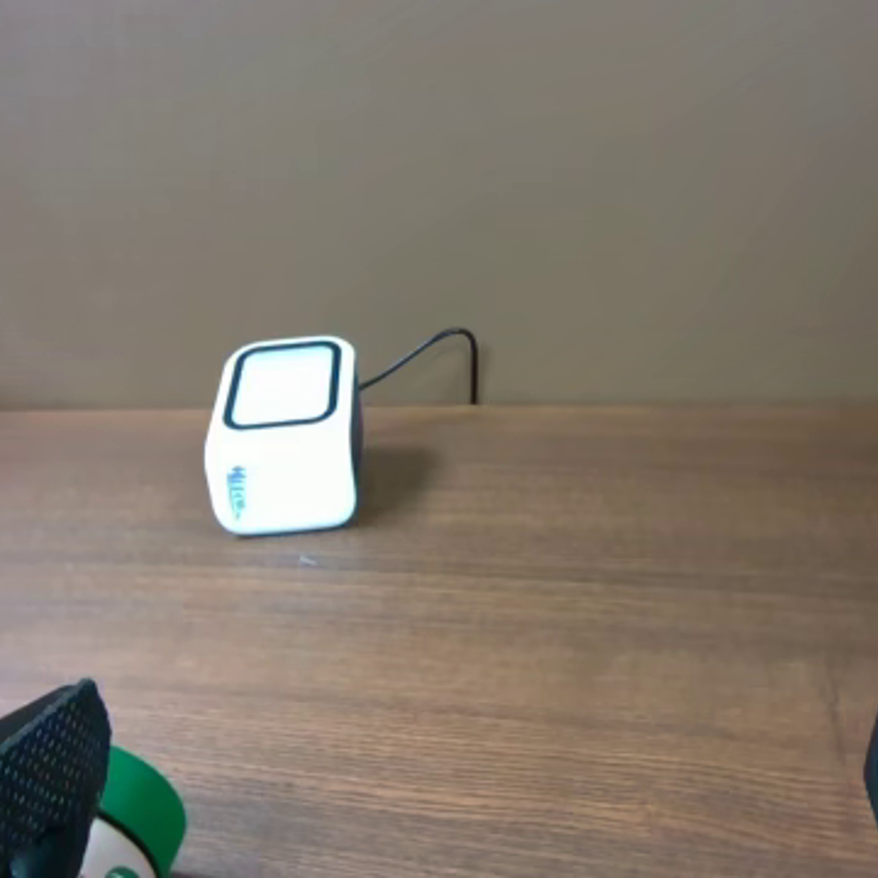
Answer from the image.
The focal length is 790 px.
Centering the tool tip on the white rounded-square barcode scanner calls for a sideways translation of 0.126 m to the left.
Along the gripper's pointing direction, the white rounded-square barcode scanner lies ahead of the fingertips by 0.356 m.
